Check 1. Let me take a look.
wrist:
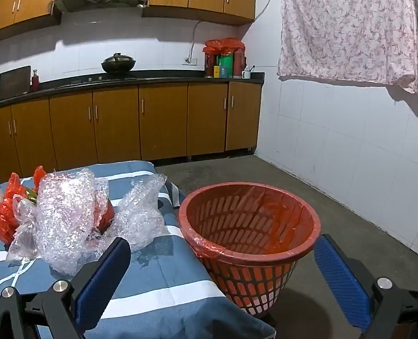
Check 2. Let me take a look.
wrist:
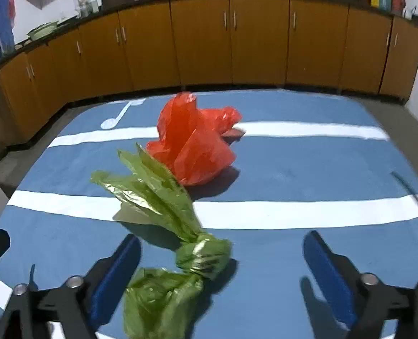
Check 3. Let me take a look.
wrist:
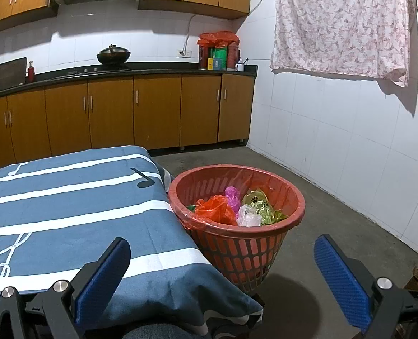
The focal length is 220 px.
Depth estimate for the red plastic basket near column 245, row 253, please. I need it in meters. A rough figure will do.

0.4

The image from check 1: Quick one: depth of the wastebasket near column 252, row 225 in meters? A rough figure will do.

0.6

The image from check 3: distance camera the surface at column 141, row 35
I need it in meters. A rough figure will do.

1.9

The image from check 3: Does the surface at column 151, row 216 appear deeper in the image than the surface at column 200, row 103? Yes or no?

no

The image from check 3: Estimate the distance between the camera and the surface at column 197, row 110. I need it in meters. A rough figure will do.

1.9

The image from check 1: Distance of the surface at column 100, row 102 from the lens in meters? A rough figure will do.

1.5

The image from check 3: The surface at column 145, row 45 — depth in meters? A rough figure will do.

2.0

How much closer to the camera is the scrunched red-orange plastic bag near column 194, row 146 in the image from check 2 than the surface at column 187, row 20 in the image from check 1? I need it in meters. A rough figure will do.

1.8

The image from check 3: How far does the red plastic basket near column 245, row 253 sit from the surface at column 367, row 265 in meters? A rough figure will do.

0.9

